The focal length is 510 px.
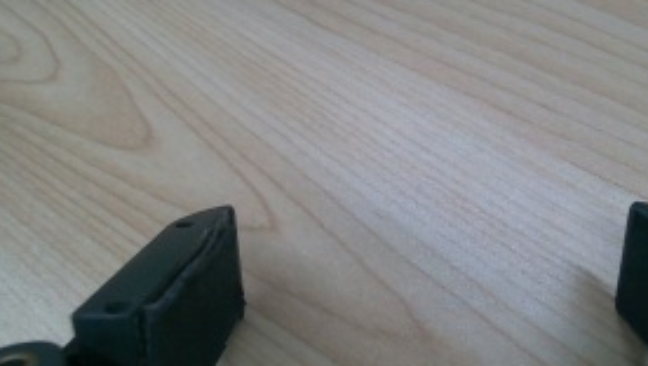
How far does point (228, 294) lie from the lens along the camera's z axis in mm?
84

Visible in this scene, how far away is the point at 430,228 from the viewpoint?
108mm

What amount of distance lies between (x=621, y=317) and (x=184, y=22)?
0.13m

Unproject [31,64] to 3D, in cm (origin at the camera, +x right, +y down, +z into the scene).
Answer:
(-7.7, -3.1, 14.7)

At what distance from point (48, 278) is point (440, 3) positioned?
11.8 cm

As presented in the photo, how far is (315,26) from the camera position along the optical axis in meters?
0.14

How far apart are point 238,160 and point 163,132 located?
0.070 ft

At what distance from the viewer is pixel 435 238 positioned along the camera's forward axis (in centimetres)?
10.6

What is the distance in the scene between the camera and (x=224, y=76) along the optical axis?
5.39 inches

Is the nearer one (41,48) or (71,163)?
(71,163)

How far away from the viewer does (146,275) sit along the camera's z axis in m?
0.07

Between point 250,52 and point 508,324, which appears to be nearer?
point 508,324

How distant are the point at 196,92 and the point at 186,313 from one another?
0.258ft

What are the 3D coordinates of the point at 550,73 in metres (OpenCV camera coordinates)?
(0.058, -0.028, 0.126)

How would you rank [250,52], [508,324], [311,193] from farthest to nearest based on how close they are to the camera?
[250,52]
[311,193]
[508,324]

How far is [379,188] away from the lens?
0.11 metres

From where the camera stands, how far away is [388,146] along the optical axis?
0.393 ft

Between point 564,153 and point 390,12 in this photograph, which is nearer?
point 564,153

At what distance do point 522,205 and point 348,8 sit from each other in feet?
0.25

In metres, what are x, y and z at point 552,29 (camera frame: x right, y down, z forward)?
(0.063, -0.042, 0.134)

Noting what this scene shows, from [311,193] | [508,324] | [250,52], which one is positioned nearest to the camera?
[508,324]

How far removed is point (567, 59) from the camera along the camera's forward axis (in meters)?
0.13

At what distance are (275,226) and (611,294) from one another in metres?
0.07
